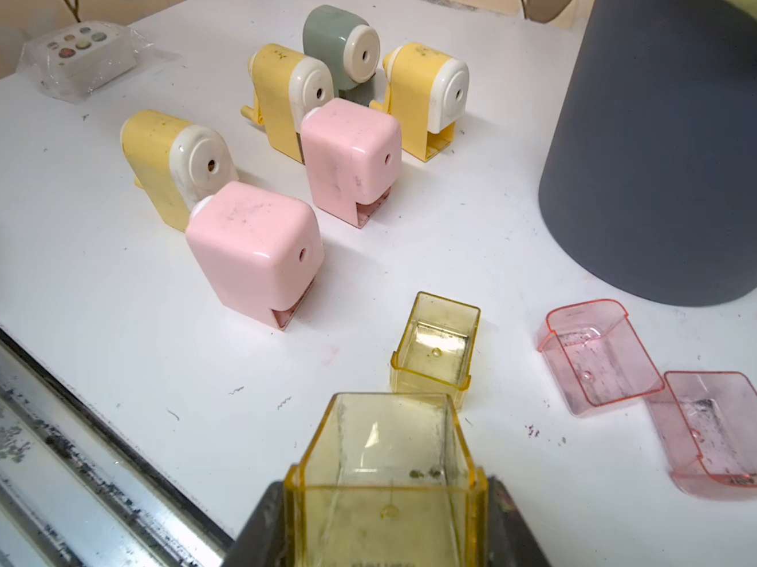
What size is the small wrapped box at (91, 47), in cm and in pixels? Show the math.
Actual size ≈ 13.4 cm
Edge pixels: (33, 84), (127, 26)
Apparent size = √((127 − 33)² + (84 − 26)²) = 110 px
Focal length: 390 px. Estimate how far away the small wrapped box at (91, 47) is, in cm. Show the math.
Distance from the camera = focal length × actual size ÷ apparent size = 390 × 13.4 ÷ 110 = 47.5 cm
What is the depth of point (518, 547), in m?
0.073
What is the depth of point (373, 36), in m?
0.390
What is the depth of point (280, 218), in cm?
24.1
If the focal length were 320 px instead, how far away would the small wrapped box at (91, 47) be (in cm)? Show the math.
Distance from the camera = focal length × actual size ÷ apparent size = 320 × 13.4 ÷ 110 = 39.0 cm
